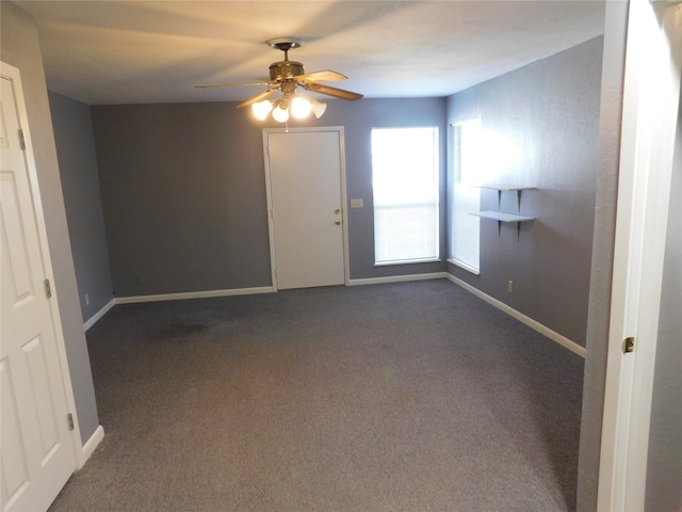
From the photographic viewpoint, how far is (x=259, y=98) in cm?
294

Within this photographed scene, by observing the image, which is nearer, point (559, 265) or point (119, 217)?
point (559, 265)

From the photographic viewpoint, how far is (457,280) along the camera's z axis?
5.67 m

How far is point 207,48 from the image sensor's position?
9.50 ft

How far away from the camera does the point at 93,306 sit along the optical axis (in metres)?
4.81

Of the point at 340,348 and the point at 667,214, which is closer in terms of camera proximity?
the point at 667,214

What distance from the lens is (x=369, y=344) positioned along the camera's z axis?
3.91 metres

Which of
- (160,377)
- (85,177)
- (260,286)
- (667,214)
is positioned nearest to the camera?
(667,214)

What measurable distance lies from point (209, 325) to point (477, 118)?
140 inches

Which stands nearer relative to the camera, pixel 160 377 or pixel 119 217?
pixel 160 377

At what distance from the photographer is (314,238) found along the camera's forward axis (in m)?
5.67

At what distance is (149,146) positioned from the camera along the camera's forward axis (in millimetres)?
5164

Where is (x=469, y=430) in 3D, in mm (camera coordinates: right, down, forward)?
(746, 1012, 2605)

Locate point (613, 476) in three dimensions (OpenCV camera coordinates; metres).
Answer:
(1.02, 0.82, 1.68)

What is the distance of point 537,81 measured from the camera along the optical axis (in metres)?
3.73

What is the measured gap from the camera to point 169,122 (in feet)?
16.9

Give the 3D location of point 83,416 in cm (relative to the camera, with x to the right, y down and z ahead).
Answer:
(-143, 89, 249)

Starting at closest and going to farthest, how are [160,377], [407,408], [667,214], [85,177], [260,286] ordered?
[667,214]
[407,408]
[160,377]
[85,177]
[260,286]

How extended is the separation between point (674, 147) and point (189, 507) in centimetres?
245

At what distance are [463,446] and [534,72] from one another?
3.04 metres

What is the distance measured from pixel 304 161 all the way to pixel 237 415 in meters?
3.39

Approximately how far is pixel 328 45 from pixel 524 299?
9.35ft

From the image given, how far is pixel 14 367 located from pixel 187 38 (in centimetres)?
199
